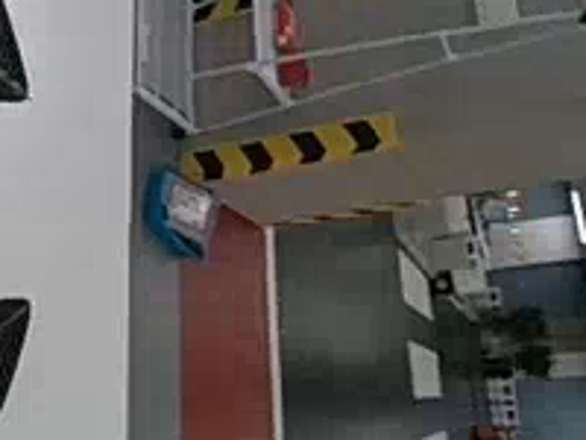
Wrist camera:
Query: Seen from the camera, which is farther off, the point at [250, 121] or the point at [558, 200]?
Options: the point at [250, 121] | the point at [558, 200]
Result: the point at [558, 200]
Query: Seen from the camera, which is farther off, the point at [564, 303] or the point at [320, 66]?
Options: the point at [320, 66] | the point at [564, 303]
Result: the point at [564, 303]
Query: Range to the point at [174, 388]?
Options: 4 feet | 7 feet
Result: 7 feet
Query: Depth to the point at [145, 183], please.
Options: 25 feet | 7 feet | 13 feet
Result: 7 feet
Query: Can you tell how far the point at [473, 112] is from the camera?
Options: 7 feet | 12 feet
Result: 7 feet
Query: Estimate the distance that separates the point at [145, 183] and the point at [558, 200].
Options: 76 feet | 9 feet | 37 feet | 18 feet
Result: 37 feet
